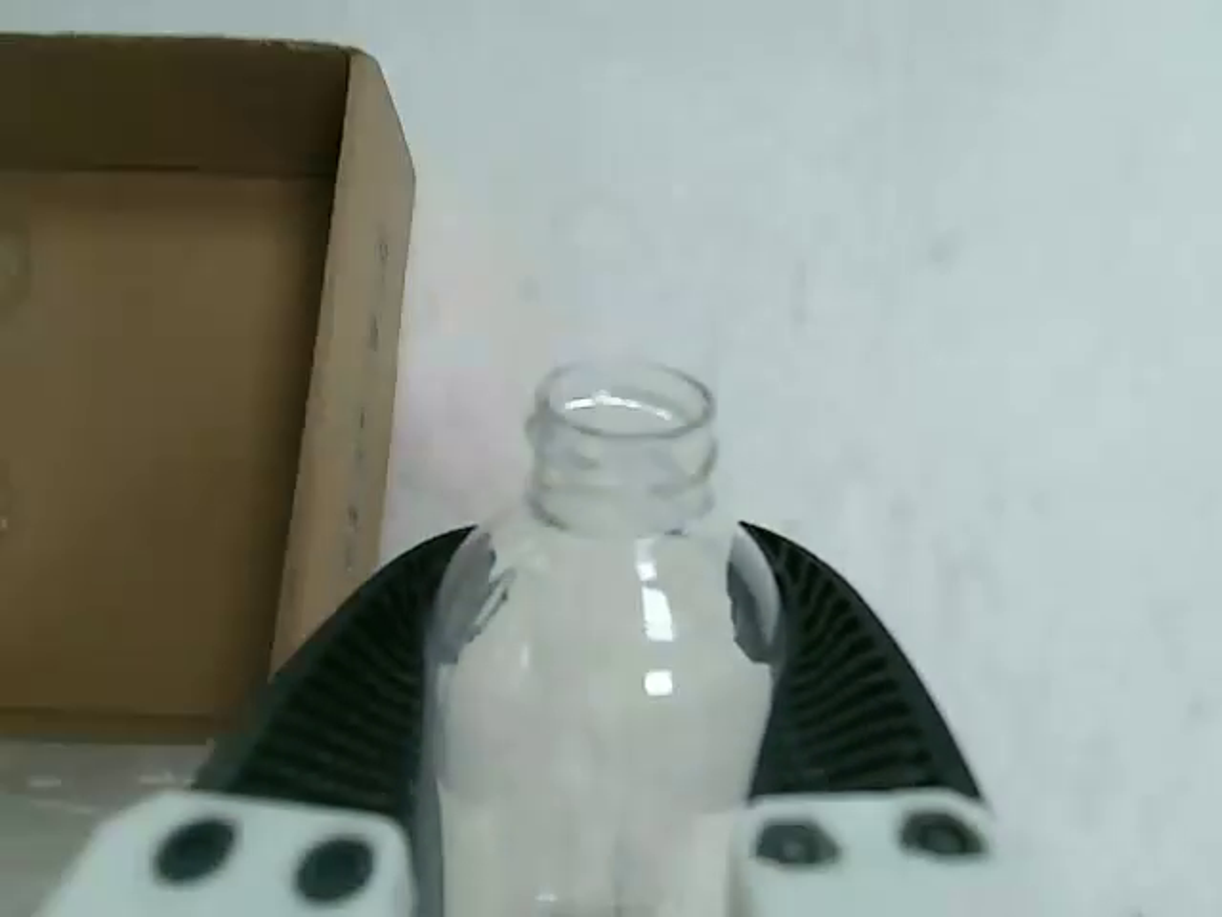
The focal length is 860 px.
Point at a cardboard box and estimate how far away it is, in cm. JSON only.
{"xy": [205, 191], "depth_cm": 26.4}
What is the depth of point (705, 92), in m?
0.281
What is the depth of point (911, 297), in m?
0.260
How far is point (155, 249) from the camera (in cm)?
25.8
